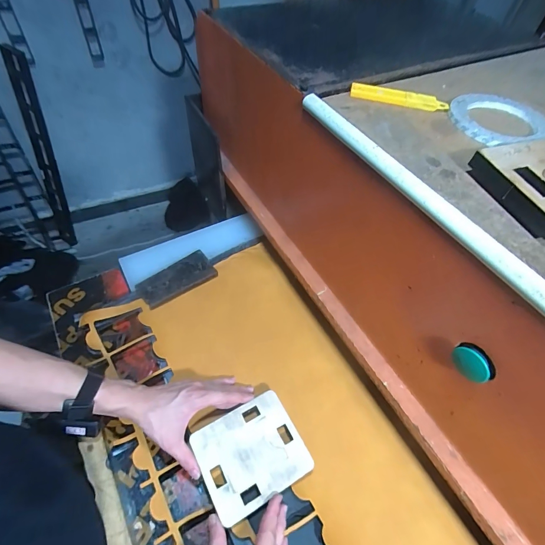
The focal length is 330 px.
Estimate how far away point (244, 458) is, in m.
0.473
